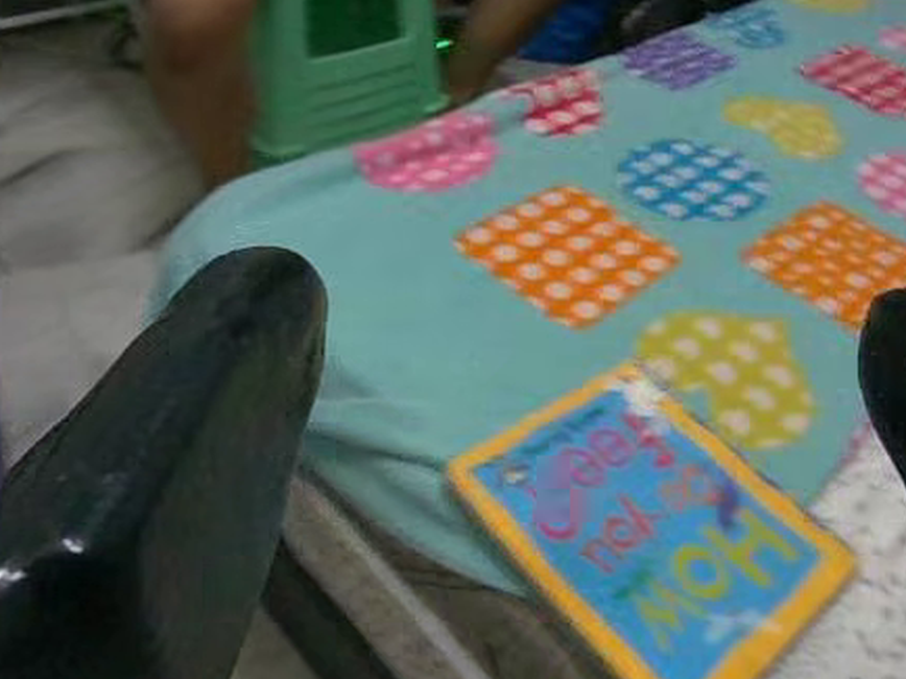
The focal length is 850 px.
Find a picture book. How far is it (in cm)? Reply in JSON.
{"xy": [652, 535], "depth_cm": 46.9}
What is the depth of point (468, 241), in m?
0.659
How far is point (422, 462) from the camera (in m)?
0.493
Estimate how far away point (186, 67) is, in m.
0.893
